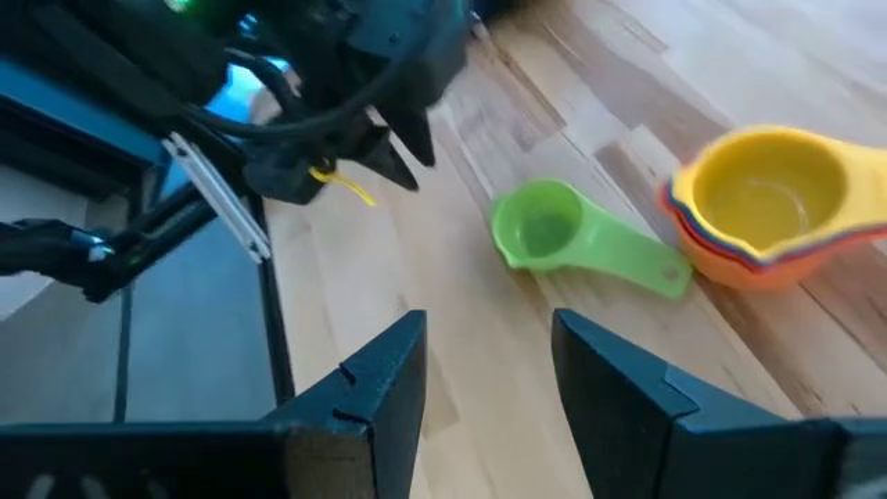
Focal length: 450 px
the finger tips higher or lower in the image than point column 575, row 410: higher
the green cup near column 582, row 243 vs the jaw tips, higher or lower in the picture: higher
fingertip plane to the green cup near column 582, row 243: 189 millimetres
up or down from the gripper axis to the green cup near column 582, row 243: down
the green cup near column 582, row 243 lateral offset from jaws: 76 millimetres to the right
